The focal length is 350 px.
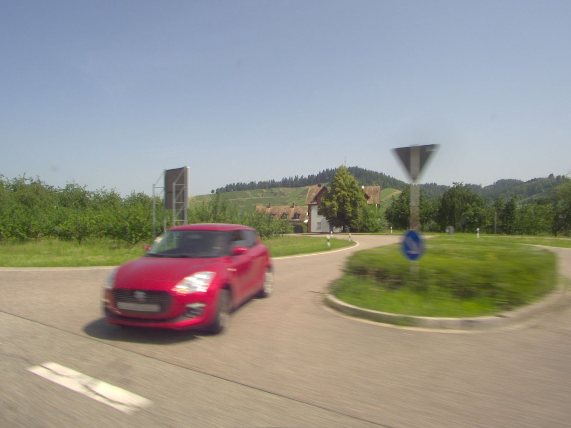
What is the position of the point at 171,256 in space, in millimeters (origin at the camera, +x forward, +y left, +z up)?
(5260, 1747, -632)

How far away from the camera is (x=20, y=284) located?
835cm

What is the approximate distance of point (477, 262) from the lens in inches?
325

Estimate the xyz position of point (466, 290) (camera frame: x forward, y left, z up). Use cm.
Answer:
(624, -316, -129)

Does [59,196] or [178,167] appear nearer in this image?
[178,167]

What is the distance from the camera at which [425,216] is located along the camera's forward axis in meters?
61.1

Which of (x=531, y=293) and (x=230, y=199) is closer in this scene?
(x=531, y=293)

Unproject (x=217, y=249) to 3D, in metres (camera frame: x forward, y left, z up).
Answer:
(5.74, 1.12, -0.56)

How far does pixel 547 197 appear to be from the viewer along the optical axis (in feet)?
207

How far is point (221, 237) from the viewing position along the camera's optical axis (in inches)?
242

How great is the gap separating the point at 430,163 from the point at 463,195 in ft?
199

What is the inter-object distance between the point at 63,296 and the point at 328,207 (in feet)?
209

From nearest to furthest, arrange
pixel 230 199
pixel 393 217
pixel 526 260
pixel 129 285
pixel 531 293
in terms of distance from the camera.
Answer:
pixel 129 285 → pixel 531 293 → pixel 526 260 → pixel 230 199 → pixel 393 217

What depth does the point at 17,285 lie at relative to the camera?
8.33 m

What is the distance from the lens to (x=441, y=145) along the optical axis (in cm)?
676

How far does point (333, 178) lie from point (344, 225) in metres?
9.79

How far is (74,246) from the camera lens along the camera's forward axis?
2414 cm

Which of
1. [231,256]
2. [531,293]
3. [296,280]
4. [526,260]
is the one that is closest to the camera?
[231,256]

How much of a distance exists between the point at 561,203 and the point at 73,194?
9249cm

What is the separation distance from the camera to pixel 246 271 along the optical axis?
19.0ft

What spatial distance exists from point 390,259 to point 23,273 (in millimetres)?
10769

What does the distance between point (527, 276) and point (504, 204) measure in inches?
2643

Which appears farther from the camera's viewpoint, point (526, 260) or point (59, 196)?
point (59, 196)
